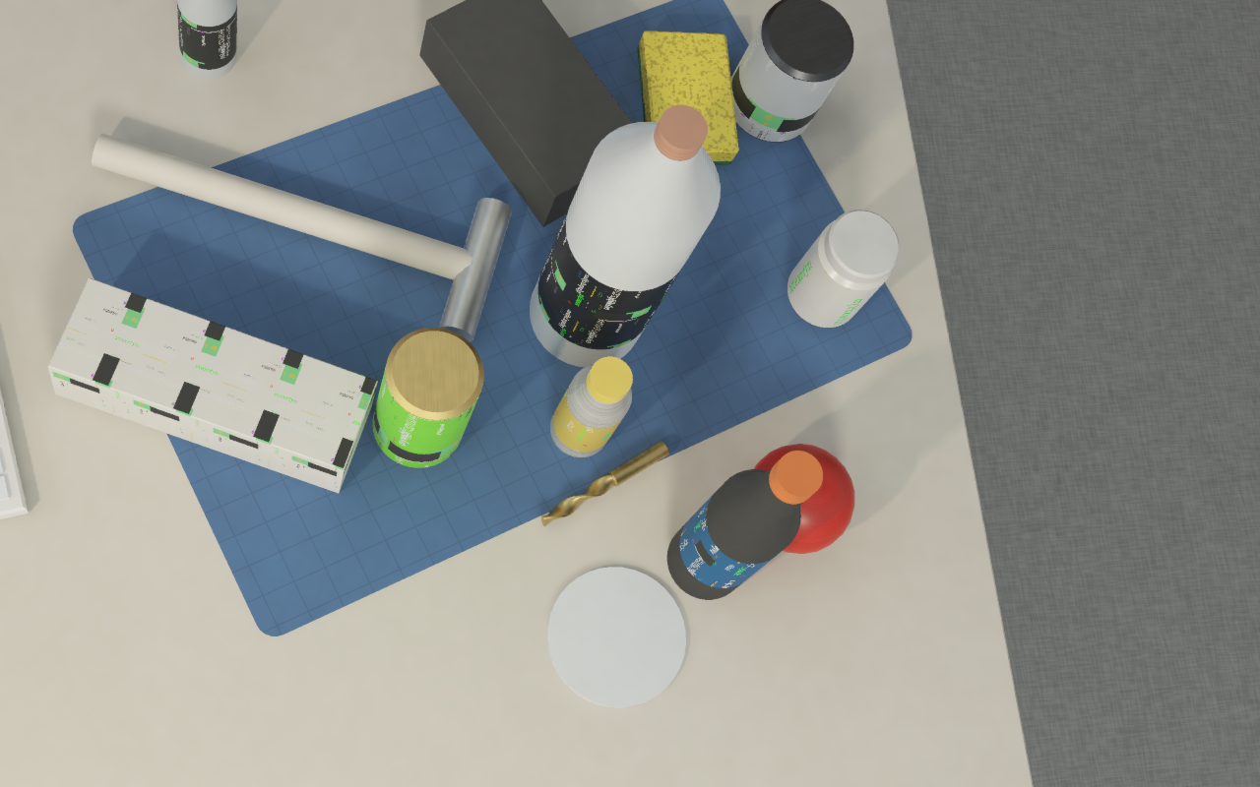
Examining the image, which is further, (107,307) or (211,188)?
(211,188)

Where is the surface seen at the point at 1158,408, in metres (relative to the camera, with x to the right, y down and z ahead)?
(0.667, 0.019, 2.228)

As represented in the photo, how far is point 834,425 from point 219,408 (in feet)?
1.535

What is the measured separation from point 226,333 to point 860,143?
0.549 meters

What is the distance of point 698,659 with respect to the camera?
128.2 centimetres

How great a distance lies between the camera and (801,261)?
1360 mm

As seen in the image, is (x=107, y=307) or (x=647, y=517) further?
(x=647, y=517)

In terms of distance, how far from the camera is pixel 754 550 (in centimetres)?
116.5

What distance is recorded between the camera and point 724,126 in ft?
4.592

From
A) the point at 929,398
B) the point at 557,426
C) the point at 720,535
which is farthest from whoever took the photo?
the point at 929,398

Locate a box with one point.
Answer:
(523, 94)

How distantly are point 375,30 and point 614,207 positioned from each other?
1.243ft

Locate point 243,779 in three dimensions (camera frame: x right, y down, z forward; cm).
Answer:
(-26.0, 26.0, 118.7)

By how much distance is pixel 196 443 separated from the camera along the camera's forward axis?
4.106 ft

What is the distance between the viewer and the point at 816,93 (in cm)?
135.8

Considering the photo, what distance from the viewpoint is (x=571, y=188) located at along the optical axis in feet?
4.332

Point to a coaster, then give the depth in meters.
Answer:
[616, 636], 1.270 meters

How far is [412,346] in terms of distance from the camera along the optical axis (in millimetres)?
1182

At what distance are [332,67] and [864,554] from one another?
557mm
